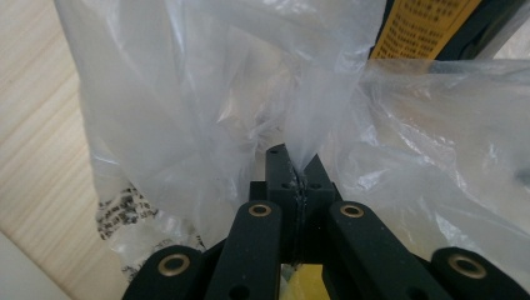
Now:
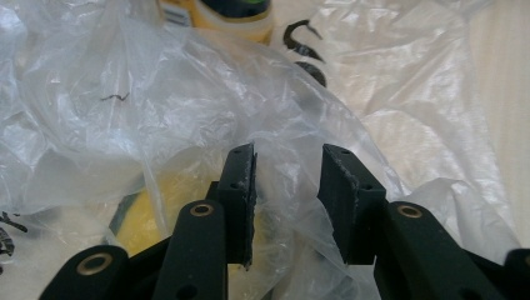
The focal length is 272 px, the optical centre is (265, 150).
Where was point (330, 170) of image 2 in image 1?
on the gripper
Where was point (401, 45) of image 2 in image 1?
out of view
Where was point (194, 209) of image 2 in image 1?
on the gripper
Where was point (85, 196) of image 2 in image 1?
hidden
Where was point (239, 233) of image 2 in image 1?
on the gripper
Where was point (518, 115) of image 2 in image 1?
out of view
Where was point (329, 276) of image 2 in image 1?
out of view
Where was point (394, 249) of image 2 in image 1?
on the gripper
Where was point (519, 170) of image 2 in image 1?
out of view
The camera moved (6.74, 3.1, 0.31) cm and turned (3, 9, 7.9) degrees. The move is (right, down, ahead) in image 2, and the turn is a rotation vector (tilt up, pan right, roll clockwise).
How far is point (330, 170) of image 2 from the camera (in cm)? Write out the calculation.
Same point in image 1: it moves with the camera, so can't triangulate
Depth ≈ 9.2 cm
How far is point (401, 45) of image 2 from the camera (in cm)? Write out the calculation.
Same point in image 1: out of view, so can't triangulate
Depth ≈ 15.5 cm
